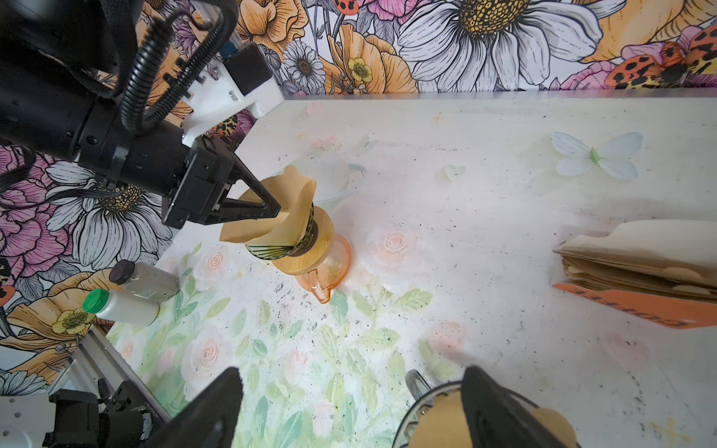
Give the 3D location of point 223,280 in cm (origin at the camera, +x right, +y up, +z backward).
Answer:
(-25.7, -8.2, -50.5)

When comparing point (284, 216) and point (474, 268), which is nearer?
point (284, 216)

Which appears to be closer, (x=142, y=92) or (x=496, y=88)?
(x=142, y=92)

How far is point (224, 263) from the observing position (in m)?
0.525

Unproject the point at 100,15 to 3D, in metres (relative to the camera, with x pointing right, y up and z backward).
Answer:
(-0.148, 0.123, -0.149)

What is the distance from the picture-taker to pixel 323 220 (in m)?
0.350

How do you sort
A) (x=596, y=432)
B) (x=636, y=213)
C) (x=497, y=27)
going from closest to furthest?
1. (x=596, y=432)
2. (x=636, y=213)
3. (x=497, y=27)

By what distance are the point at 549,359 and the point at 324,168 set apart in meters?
0.475

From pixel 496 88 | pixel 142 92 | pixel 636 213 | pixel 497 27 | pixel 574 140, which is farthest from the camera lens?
pixel 496 88

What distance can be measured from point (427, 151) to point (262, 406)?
485 mm

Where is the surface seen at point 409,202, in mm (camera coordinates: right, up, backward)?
(101, 56, -438)

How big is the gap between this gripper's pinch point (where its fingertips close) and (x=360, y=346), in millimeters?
282

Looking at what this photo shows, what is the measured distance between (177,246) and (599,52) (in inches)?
34.97

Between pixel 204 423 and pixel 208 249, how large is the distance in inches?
22.32

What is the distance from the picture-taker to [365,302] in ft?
1.266

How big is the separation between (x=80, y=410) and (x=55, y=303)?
35.1 centimetres

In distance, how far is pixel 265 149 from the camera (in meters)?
0.663

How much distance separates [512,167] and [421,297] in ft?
0.814

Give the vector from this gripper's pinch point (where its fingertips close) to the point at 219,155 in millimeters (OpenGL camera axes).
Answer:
(-107, 113, -111)

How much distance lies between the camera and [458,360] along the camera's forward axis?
31.1 centimetres

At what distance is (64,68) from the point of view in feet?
0.520

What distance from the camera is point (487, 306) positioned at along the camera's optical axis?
327mm

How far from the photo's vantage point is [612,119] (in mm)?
383

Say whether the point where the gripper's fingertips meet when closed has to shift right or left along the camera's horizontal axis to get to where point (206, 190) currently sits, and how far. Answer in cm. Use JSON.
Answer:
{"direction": "left", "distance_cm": 11.9}

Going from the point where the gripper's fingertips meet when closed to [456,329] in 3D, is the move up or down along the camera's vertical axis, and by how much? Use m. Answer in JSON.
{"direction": "down", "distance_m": 0.063}

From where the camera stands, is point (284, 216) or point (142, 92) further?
point (284, 216)

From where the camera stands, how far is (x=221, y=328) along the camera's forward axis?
0.454 m
